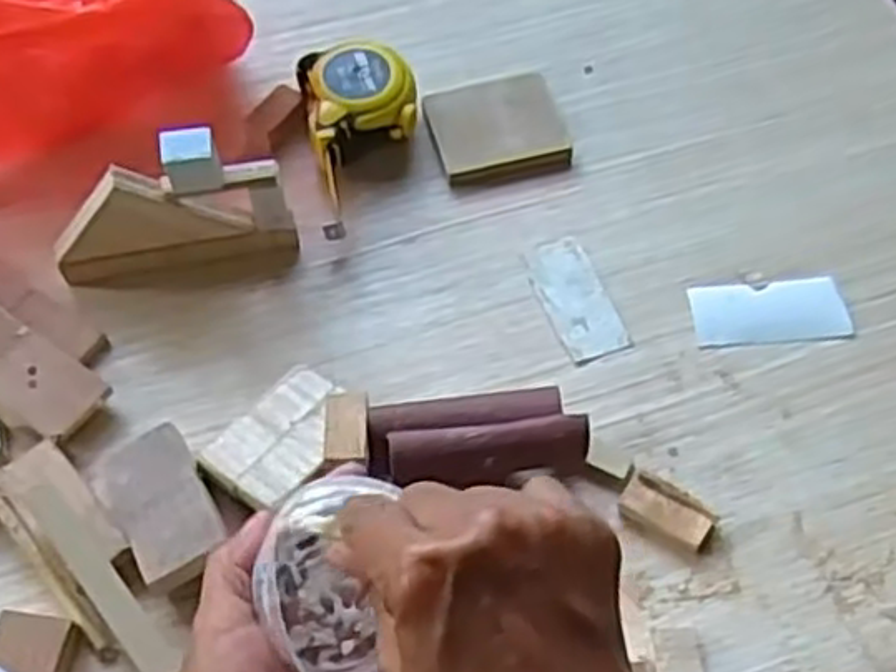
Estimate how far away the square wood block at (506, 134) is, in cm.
66.9
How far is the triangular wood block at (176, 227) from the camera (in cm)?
59.6
